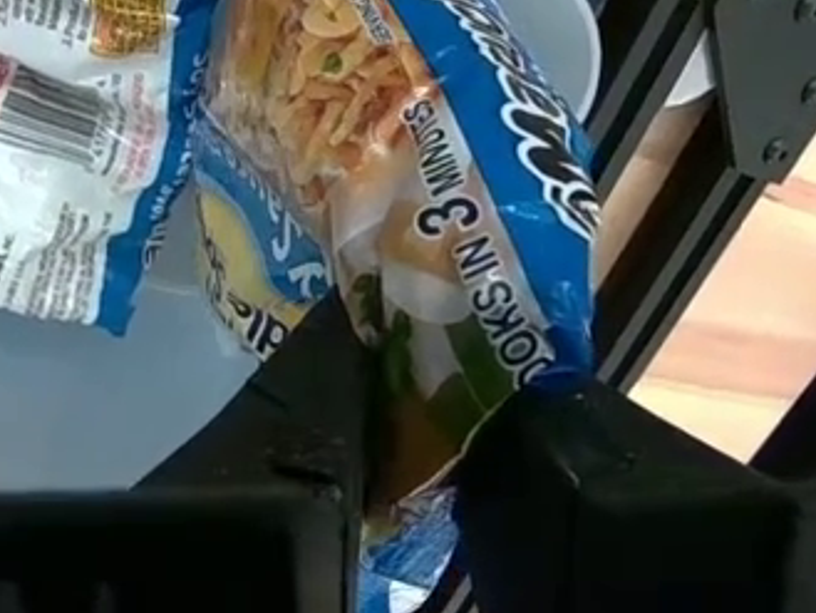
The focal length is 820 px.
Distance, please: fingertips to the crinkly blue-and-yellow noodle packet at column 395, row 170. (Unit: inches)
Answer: 1.0 in
